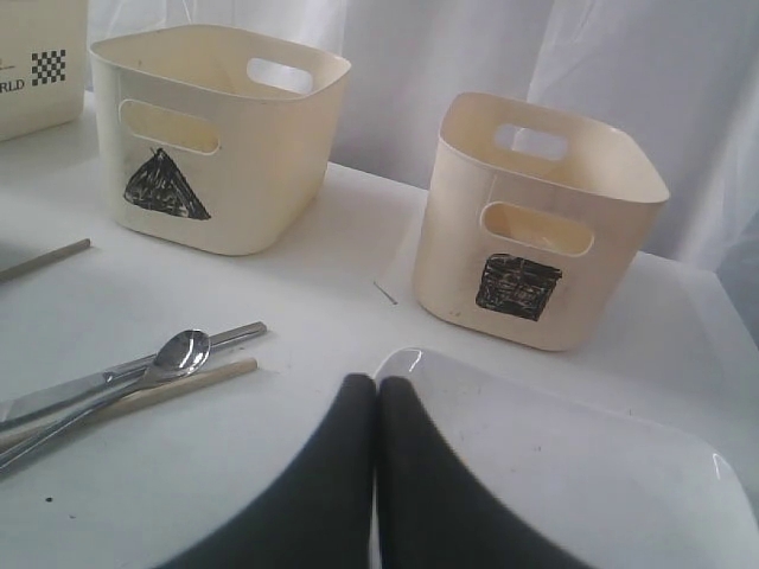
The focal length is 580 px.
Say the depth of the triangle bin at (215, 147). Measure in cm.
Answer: Roughly 47.6 centimetres
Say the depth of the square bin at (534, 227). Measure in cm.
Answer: Roughly 44.7 centimetres
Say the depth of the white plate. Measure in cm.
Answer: Roughly 37.3 centimetres
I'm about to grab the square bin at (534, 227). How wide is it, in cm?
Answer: Roughly 15.0 centimetres
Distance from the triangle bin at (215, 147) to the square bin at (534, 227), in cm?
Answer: Roughly 26.2 centimetres
